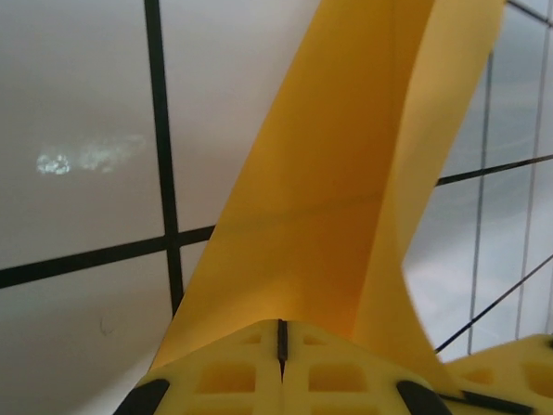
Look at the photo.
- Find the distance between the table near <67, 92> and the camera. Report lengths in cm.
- 7.7 cm
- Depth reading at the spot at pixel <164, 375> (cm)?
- 6.6 cm
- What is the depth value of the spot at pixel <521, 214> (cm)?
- 28.2 cm
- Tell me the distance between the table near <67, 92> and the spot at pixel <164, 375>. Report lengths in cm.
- 6.1 cm
